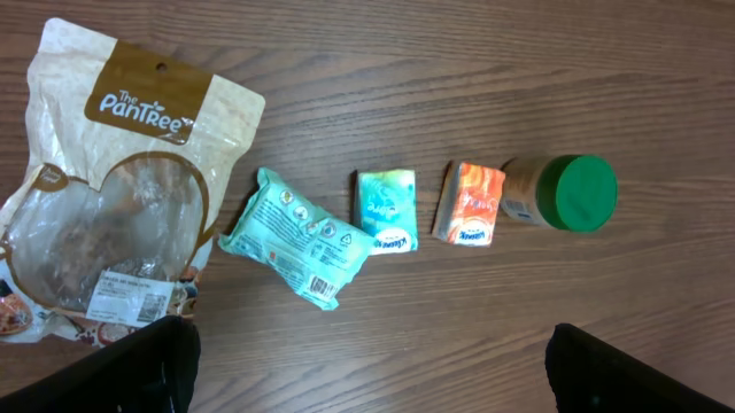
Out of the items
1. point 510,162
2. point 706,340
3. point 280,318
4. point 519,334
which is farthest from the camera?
point 706,340

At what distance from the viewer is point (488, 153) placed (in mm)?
377

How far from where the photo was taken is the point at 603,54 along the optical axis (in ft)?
1.322

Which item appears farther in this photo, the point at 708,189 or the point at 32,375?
the point at 708,189

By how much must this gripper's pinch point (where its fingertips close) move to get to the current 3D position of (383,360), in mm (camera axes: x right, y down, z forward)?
(15, 118, 274)

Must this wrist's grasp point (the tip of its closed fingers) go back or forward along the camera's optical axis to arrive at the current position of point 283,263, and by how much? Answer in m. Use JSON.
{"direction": "forward", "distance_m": 0.202}

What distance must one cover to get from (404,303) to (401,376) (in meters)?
0.077

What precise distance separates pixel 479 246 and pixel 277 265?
0.681 feet

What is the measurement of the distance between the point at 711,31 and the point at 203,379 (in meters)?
0.669

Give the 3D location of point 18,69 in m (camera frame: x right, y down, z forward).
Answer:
(-0.253, -0.100, 0.268)

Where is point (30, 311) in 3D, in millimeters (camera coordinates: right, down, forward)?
(-234, 72, 255)

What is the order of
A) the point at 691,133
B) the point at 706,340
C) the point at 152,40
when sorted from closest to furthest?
the point at 152,40 < the point at 691,133 < the point at 706,340

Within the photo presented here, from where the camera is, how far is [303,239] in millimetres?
313

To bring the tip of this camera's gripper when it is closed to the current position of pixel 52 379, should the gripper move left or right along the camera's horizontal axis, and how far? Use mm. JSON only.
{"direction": "left", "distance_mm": 52}

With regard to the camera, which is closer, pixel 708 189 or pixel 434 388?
pixel 434 388

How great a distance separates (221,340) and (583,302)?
39.3cm

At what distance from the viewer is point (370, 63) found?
33.6 cm

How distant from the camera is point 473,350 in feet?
1.298

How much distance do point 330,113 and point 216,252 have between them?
156mm

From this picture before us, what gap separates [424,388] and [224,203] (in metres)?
0.271

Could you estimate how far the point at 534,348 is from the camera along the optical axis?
41.7 centimetres

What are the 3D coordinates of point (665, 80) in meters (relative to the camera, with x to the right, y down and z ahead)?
(0.346, -0.147, 0.430)

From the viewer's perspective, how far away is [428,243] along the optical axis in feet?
1.212

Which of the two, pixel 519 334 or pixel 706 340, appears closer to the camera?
pixel 519 334

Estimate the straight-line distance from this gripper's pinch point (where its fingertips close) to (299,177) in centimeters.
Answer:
24.9

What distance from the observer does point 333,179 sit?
337mm

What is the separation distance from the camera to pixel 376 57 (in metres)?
0.337
